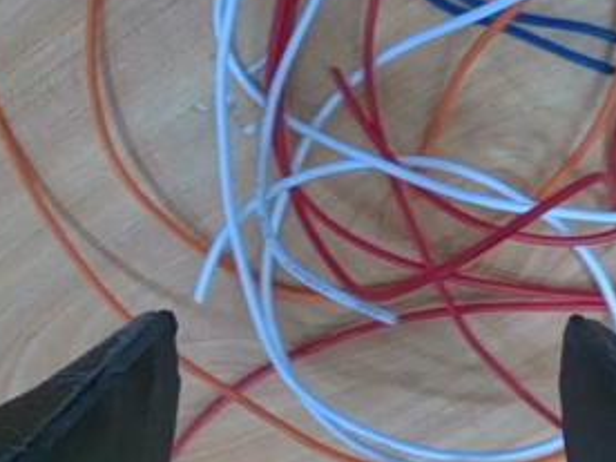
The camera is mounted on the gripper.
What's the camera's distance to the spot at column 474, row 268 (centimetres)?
19.5
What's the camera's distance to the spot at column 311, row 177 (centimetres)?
18.0
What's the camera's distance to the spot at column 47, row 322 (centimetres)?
21.0
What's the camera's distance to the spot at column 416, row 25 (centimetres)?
18.2
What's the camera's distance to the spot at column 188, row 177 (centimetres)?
19.7
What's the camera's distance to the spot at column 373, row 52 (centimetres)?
18.4
